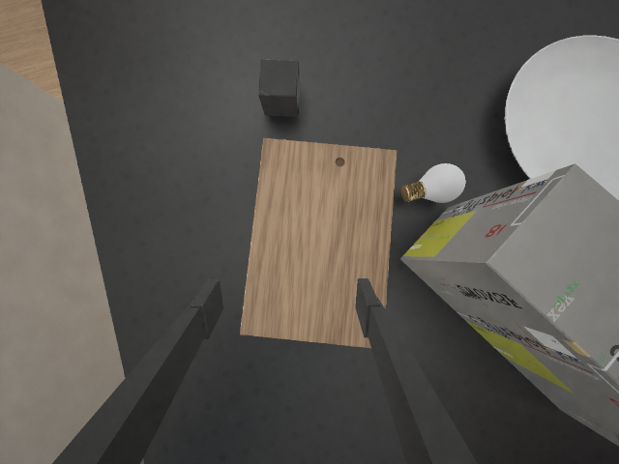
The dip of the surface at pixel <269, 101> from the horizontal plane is 90 deg.
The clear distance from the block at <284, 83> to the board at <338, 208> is 0.028 metres.
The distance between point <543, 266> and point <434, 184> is 0.120 metres.
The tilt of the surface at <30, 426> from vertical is 0 deg.
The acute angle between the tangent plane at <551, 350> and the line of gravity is 0 deg.
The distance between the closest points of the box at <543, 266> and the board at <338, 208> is 0.013 metres.
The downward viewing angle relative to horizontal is 85 deg.
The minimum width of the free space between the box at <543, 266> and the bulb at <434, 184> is 0.006 metres.
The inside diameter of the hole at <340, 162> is 0.010 metres.
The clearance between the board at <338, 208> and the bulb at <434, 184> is 0.007 metres.
